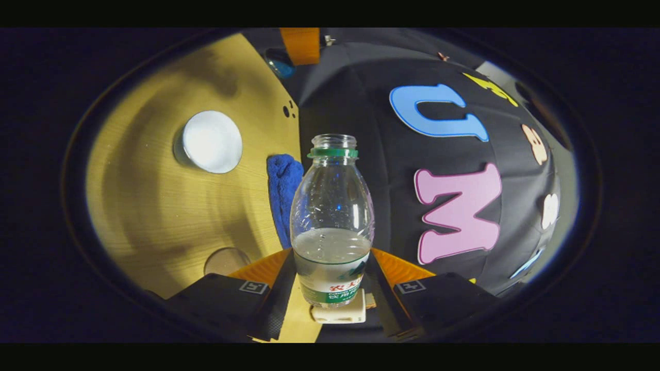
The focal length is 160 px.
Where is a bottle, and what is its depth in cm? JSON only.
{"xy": [333, 205], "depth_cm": 10.1}
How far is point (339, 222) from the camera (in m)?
0.101
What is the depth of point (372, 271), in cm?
10.8
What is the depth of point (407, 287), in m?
0.065
